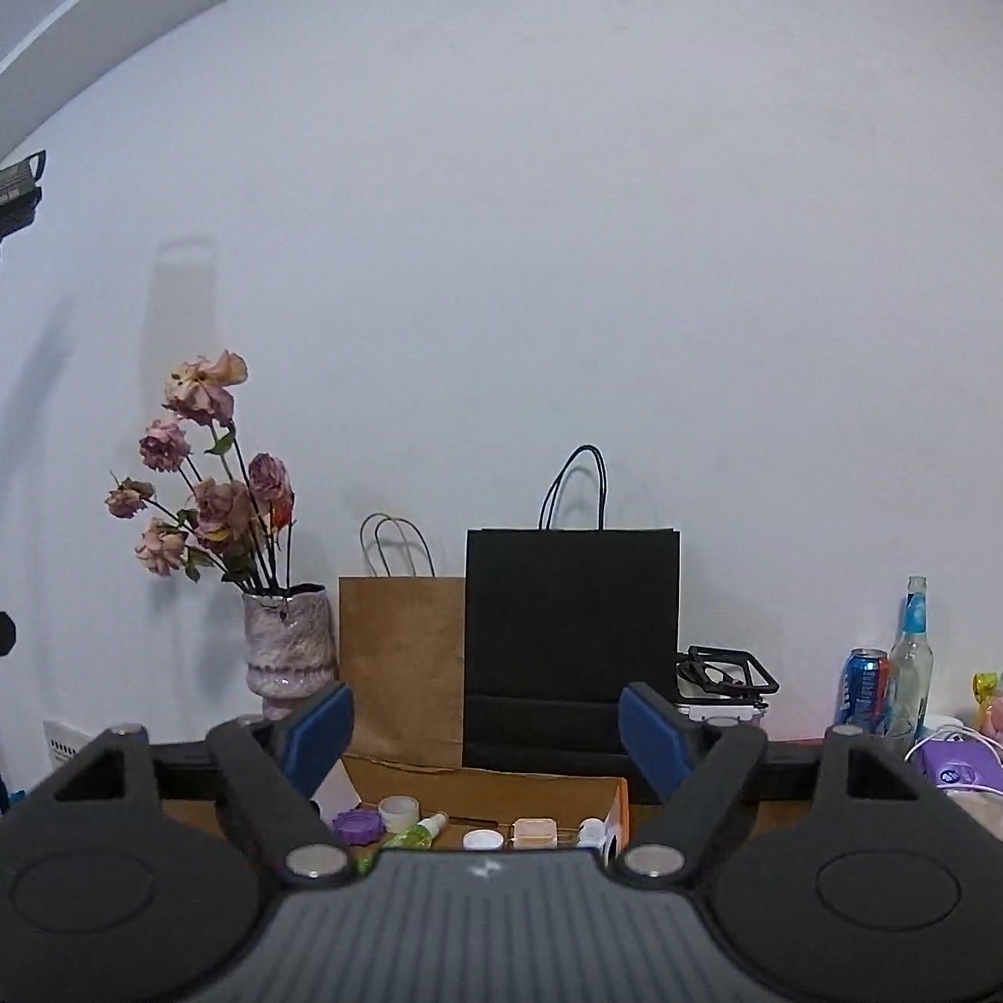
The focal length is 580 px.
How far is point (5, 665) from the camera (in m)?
1.174
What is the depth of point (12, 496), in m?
1.110
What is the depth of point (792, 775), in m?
0.079
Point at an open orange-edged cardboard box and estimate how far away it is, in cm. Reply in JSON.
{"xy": [617, 802], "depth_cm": 53.7}
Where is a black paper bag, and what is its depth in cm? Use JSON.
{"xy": [572, 640], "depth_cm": 65.4}
